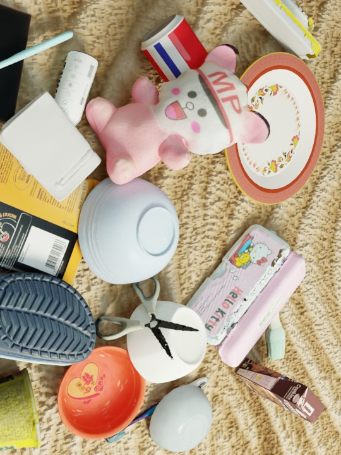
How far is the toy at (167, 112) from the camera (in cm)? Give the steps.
Edges: (109, 178), (263, 116)
Actual size parallel to the image plane: about 21.2 cm
Apparent size = sqrt((263 - 109)^2 + (178 - 116)^2) = 166 px
Focal length: about 580 px
Distance from the camera = focal length * actual size / apparent size = 580 * 21.2 / 166 = 74.1 cm
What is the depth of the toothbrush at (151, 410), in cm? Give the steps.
Edges: (106, 441), (208, 377)
Actual size parallel to the image plane: about 17.9 cm
Apparent size = sqrt((208 - 106)^2 + (441 - 377)^2) = 120 px
Distance from the camera = focal length * actual size / apparent size = 580 * 17.9 / 120 = 86.5 cm
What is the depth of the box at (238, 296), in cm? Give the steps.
Edges: (287, 243), (207, 340)
Actual size parallel to the image plane: about 19.7 cm
Apparent size = sqrt((287 - 207)^2 + (340 - 243)^2) = 126 px
Distance from the camera = focal length * actual size / apparent size = 580 * 19.7 / 126 = 90.7 cm
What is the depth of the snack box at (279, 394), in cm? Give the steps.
Edges: (237, 367), (322, 411)
Actual size parallel to the image plane: about 14.8 cm
Apparent size = sqrt((322 - 237)^2 + (411 - 367)^2) = 96 px
Distance from the camera = focal length * actual size / apparent size = 580 * 14.8 / 96 = 89.4 cm
